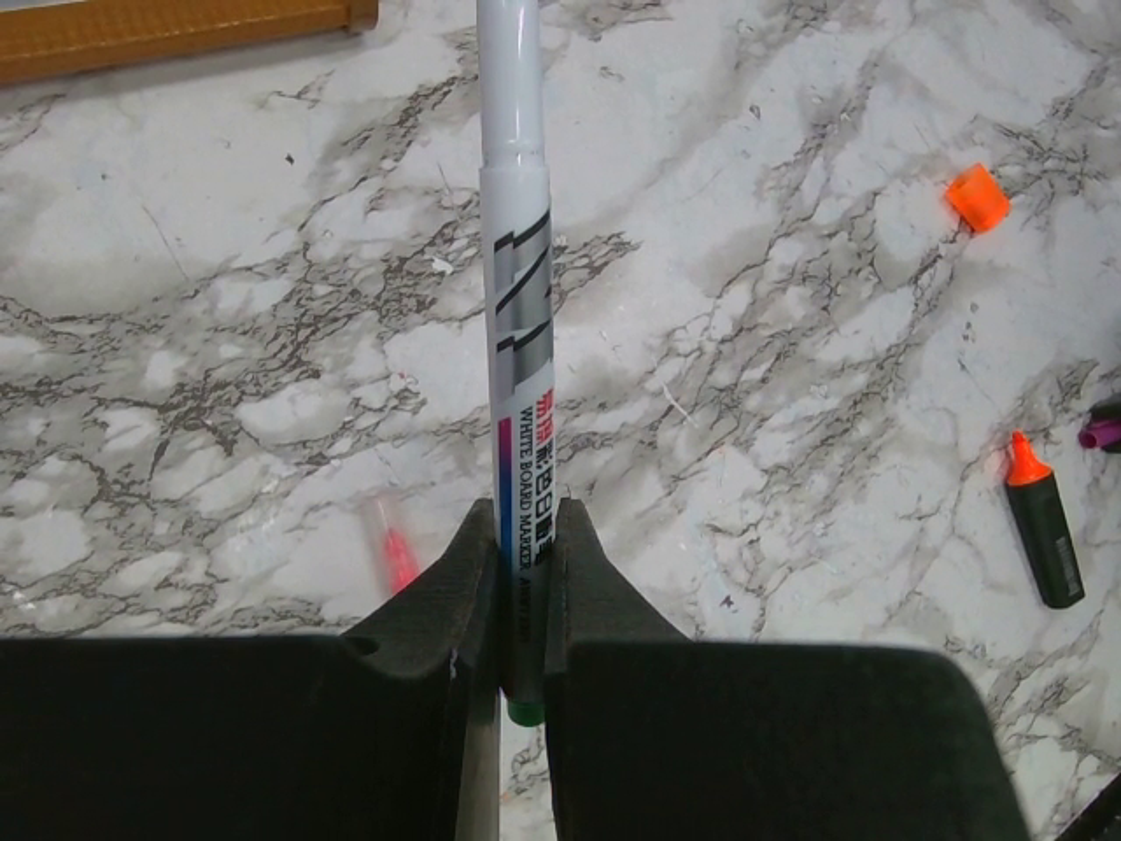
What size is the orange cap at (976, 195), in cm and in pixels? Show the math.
Physical size ≈ 3.4 cm
Endpoints: (960, 175), (998, 223)
Size in the image = √((998 - 960)² + (223 - 175)²) = 61 px
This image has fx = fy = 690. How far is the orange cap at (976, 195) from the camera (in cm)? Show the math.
Depth = focal length × physical size / size in the image = 690 × 3.4 / 61 = 38.5 cm
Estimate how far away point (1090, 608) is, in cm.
38.9
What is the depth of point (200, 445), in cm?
24.9
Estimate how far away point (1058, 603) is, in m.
0.369
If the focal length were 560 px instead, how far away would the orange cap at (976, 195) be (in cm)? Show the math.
Depth = focal length × physical size / size in the image = 560 × 3.4 / 61 = 31.2 cm
